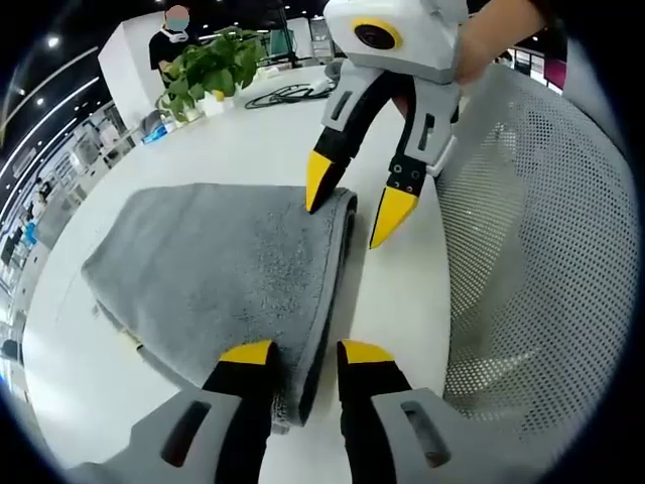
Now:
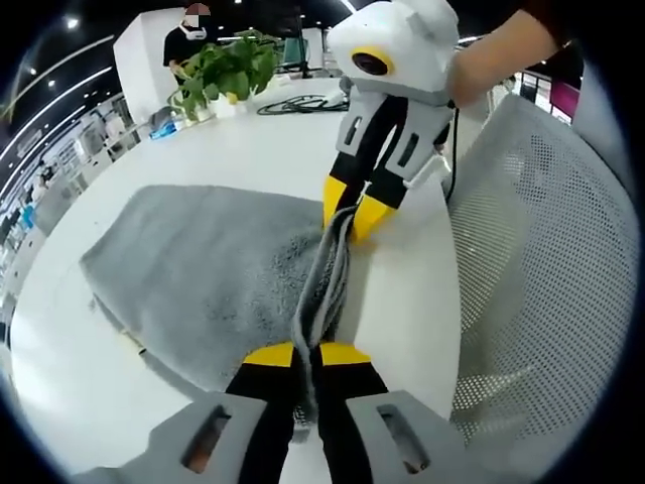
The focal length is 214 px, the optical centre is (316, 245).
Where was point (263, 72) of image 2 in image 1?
[246, 66]
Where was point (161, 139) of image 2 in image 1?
[154, 142]
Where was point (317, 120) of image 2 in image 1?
[303, 108]
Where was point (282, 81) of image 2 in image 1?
[270, 73]
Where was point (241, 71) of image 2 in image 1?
[224, 68]
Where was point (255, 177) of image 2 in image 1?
[242, 171]
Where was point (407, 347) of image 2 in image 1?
[396, 333]
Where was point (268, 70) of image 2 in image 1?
[251, 64]
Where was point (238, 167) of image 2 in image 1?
[226, 163]
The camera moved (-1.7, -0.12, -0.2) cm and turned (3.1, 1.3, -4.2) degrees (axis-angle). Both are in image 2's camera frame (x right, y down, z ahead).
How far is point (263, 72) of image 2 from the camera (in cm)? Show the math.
Same point in image 1: (246, 66)
Lens distortion: too large to triangulate
Depth by eye: about 44.3 cm
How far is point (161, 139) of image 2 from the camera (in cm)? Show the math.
Same point in image 1: (154, 142)
Lens distortion: too large to triangulate
Depth by eye: about 57.8 cm
